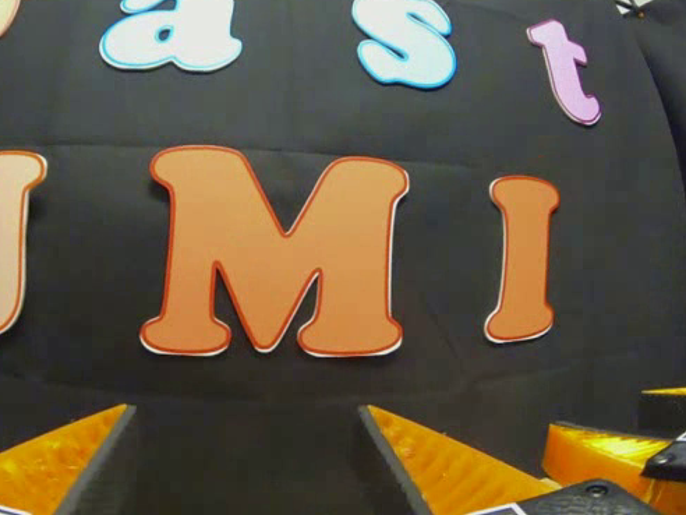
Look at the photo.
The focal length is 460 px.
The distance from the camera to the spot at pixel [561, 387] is 29 in.
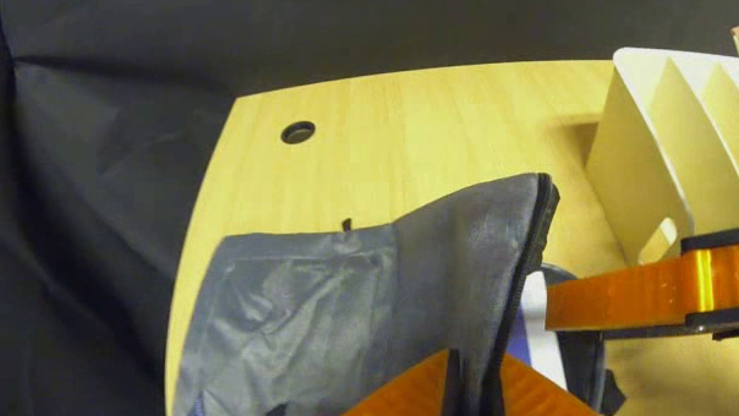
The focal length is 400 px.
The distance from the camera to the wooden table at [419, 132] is 22 in.
